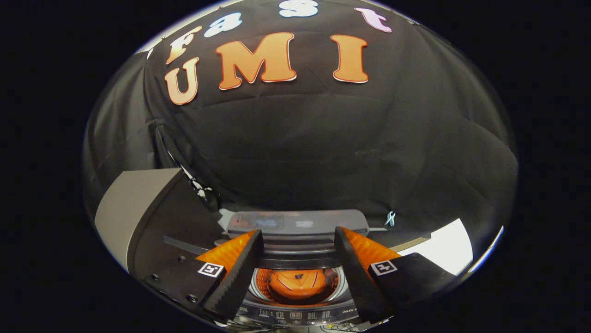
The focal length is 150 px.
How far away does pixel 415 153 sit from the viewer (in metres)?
0.735

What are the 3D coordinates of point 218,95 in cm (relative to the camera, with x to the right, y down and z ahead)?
(-41.9, -43.9, 58.4)

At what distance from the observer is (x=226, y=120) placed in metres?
0.687

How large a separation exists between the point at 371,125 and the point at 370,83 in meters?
0.260

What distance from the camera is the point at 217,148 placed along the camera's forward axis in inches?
31.85

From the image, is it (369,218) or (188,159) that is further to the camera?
(369,218)

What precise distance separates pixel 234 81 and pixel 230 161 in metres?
0.557

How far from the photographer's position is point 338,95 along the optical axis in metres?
0.601

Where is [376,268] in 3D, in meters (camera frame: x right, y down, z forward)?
(0.047, 0.069, 0.061)

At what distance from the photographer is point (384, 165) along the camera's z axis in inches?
33.47

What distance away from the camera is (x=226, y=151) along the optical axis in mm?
823

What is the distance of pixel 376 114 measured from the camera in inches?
25.40

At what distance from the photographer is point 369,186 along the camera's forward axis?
963 millimetres

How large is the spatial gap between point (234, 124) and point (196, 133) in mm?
292

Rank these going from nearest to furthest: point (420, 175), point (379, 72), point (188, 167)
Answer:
point (379, 72)
point (420, 175)
point (188, 167)

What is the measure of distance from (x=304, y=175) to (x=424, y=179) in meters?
0.875

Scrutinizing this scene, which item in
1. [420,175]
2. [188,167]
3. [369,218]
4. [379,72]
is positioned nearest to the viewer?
[379,72]

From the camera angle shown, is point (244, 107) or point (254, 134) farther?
point (254, 134)

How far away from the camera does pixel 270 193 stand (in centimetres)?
105.2

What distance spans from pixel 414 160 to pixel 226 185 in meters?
1.385

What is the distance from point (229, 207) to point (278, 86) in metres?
1.335

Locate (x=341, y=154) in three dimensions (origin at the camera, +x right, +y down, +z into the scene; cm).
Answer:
(23.6, -9.7, 81.7)
